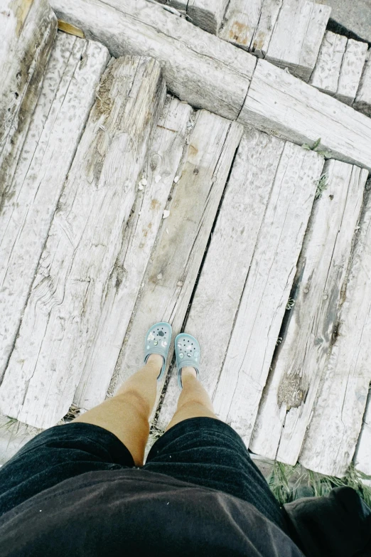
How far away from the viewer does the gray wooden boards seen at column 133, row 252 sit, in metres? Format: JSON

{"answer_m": 1.53}

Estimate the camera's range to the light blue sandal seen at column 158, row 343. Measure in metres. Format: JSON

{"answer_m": 1.54}

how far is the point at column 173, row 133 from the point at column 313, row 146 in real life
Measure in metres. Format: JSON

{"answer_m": 0.56}

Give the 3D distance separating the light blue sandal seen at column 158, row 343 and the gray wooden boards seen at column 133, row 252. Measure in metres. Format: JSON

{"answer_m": 0.37}

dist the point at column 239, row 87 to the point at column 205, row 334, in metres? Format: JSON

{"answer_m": 0.94}

